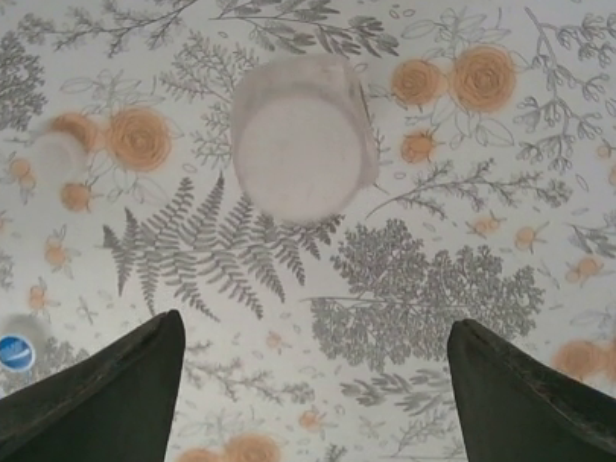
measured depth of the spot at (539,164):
0.374 meters
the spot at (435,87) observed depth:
0.365 meters
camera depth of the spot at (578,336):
0.402 meters
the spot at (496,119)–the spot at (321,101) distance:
0.229 meters
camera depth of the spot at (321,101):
0.172 meters
